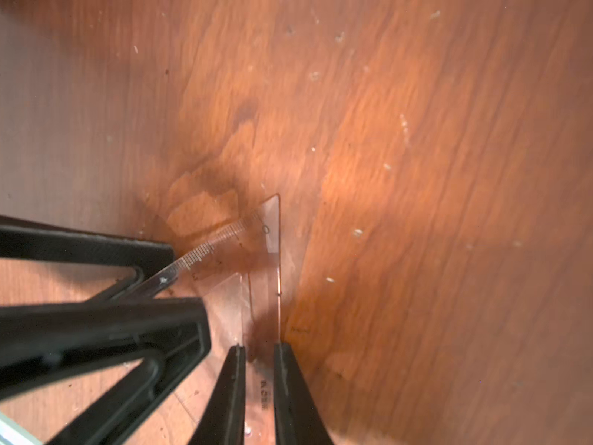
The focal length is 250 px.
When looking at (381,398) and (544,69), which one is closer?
(544,69)

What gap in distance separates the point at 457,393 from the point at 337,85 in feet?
0.310

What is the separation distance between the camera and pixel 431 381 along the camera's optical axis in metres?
0.085

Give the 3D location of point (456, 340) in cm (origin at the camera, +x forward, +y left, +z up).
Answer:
(8.1, -4.7, -3.3)

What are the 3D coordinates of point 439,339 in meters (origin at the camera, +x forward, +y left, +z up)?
(0.082, -0.042, -0.033)

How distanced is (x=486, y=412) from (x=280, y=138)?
0.100 metres

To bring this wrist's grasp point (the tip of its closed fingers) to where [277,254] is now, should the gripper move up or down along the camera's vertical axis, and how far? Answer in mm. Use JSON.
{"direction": "up", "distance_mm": 39}

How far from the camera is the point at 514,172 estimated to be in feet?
0.238

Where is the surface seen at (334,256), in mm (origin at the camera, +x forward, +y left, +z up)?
(83, -12, -10)

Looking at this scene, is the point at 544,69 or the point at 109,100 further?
the point at 109,100

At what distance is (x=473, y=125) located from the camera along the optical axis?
7.2 centimetres

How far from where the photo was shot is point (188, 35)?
0.261 ft

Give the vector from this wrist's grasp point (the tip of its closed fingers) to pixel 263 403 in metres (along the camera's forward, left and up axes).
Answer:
(0.001, 0.001, -0.016)

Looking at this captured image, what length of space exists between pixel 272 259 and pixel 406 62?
0.066 m

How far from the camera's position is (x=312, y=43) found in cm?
7.4

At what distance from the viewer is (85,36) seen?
8.6cm

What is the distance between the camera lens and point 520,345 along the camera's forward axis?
0.260 feet

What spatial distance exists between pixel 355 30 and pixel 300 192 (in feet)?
0.148

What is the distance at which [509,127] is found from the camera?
71mm

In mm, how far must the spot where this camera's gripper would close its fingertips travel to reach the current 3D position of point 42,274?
117

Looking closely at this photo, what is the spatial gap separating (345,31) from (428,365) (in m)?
0.096

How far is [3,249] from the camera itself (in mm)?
56

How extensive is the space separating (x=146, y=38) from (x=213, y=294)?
0.090 metres

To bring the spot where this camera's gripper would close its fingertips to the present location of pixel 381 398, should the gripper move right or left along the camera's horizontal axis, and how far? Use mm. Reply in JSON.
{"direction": "right", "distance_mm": 40}
